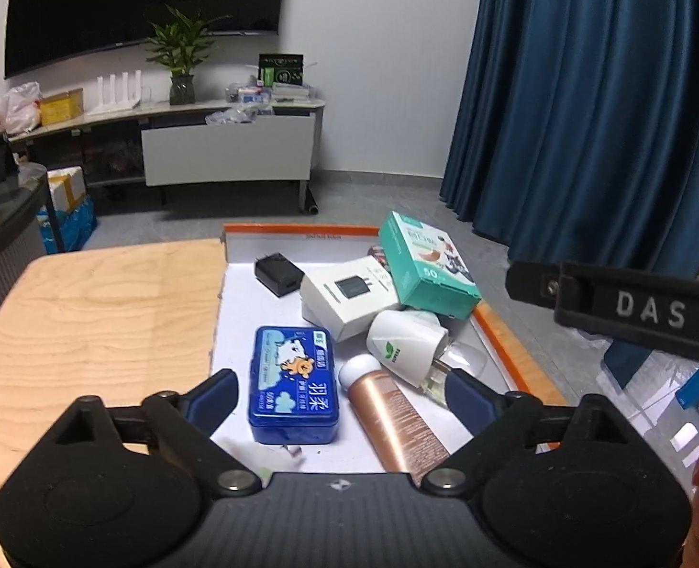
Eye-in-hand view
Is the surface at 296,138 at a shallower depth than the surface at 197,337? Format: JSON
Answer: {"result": false}
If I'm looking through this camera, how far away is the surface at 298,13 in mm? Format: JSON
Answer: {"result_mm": 1220}
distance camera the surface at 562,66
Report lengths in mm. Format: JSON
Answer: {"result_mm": 939}
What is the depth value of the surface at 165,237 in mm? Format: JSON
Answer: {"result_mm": 1167}
